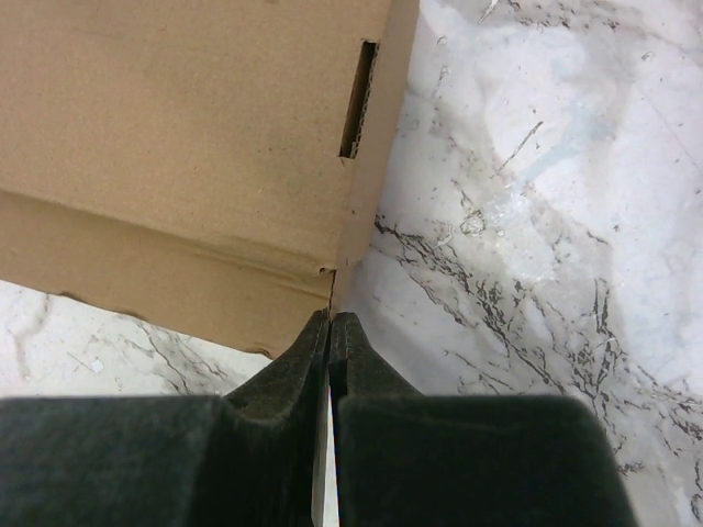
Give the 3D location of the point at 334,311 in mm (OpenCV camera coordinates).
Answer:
(-7, 16, 149)

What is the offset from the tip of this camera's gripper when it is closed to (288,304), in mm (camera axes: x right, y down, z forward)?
(-20, -2, 26)

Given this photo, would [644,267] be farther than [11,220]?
No

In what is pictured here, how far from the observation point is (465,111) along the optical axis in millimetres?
160

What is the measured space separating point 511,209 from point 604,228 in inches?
1.34

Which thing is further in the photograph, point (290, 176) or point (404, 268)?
point (404, 268)

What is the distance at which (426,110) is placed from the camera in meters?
0.162

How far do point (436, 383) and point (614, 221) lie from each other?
9.2 cm

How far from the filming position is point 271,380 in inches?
3.37

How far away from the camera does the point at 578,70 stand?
0.495 ft

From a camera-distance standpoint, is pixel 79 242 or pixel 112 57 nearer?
pixel 112 57

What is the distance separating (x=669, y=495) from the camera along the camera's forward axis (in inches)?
6.62

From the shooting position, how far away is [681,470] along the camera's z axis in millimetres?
166

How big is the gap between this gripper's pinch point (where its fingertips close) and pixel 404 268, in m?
0.040

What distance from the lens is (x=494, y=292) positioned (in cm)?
16.8

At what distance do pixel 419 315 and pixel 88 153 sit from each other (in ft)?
0.418

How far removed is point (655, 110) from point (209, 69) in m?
0.148

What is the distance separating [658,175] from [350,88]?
0.117 m

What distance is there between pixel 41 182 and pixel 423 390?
0.155 m

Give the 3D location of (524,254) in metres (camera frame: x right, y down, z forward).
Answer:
(0.065, -0.004, 0.164)

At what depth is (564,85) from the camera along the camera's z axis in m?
0.153

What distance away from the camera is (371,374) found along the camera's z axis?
0.089 metres

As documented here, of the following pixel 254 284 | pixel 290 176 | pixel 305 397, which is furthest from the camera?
pixel 254 284

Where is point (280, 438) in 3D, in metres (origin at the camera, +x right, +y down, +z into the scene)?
(-0.008, 0.019, 0.047)

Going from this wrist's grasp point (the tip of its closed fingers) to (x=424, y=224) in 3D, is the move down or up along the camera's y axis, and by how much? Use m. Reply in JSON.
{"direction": "up", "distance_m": 0.034}

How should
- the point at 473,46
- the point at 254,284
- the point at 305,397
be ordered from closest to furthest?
the point at 305,397, the point at 473,46, the point at 254,284

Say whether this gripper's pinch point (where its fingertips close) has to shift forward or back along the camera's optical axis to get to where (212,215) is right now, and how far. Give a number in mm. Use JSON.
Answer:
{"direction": "back", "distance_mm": 27}
